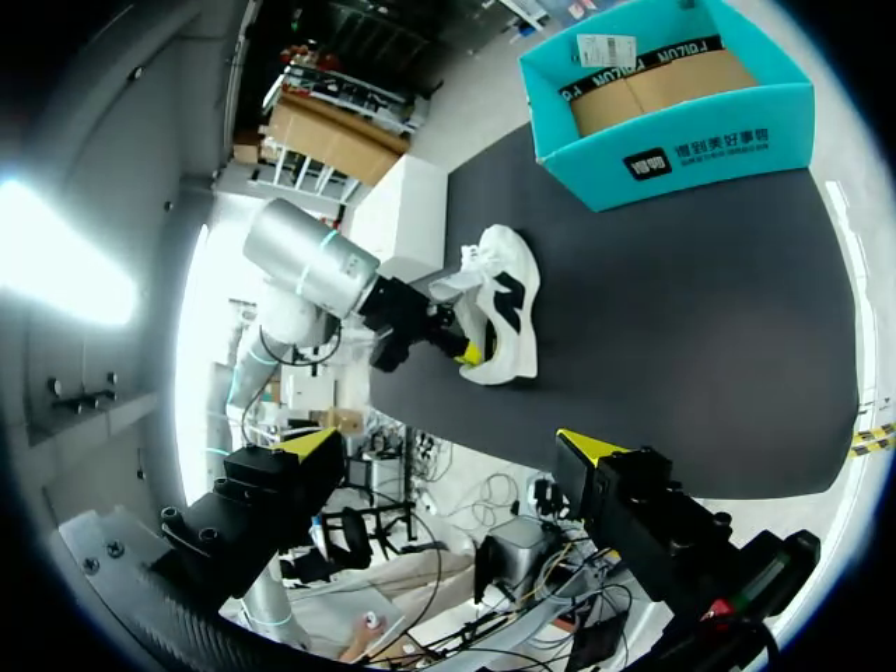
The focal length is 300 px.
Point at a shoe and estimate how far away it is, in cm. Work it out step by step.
Pixel: (496, 280)
Edges: (471, 247), (519, 375)
Size in pixels = √((519 - 471)² + (375 - 247)²) = 137 px
Physical size ≈ 23.5 cm
Distance from the camera = focal length · physical size / size in pixels = 300 · 23.5 / 137 = 51.5 cm
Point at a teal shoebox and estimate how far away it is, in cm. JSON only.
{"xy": [626, 132], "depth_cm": 22.6}
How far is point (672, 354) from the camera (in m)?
0.297
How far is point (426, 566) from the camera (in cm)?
108.4
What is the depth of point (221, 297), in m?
3.815
